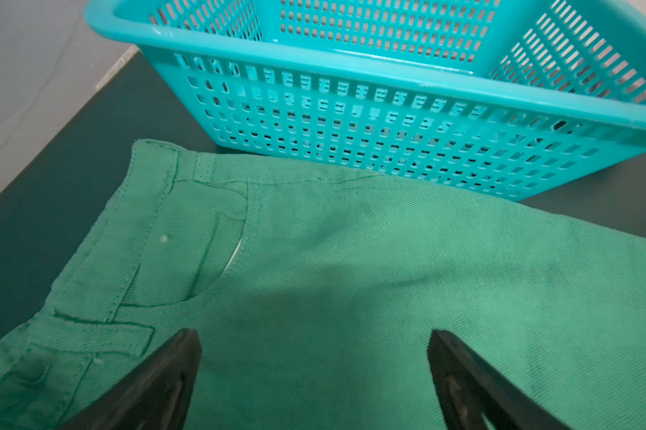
remaining stroke from the jaw tips to the turquoise basket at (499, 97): 5.7 cm
axial distance tip to the cloth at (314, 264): 6.8 cm
the turquoise basket lateral position vs fingertips: right 8.3 cm
Up or down in image to aim the fingers at the turquoise basket: up
the cloth offset left or right of the gripper: left 0.1 cm
